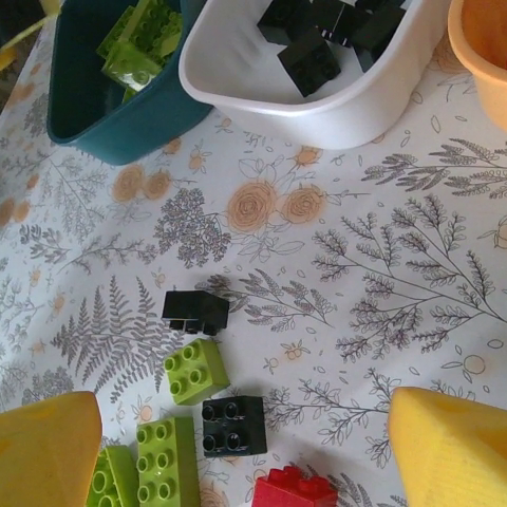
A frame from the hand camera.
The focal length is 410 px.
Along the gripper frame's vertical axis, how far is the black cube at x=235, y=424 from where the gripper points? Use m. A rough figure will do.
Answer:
0.11 m down
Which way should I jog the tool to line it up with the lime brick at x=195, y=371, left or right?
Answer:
left
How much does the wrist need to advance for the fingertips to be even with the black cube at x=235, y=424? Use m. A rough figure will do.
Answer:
0.10 m
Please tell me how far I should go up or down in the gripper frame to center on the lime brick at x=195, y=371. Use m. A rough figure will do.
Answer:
0.10 m down
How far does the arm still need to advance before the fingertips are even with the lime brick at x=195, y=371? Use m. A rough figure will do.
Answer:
0.13 m
